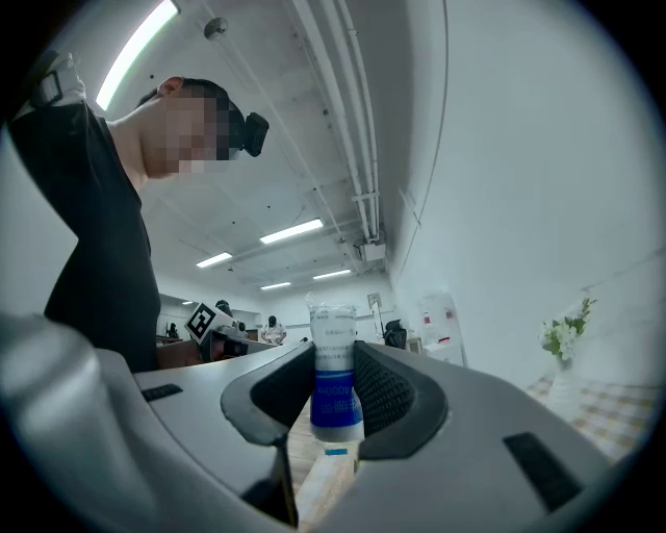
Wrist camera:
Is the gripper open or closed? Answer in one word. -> Closed
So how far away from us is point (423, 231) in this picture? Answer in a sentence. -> Point (423, 231) is at a depth of 165 centimeters.
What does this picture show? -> A gripper holds a small white and blue container in a bright white room, with a person in a dark top leaning over on the left and white flowers in a vase on the right.
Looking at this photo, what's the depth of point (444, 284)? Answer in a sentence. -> Point (444, 284) is at a depth of 133 centimeters.
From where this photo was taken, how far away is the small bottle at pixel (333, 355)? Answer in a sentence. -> Seen from the camera, the small bottle at pixel (333, 355) lies at a depth of 10 centimeters.
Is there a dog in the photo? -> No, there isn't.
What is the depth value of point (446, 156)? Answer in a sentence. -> From the lens, point (446, 156) is about 79 centimeters away.
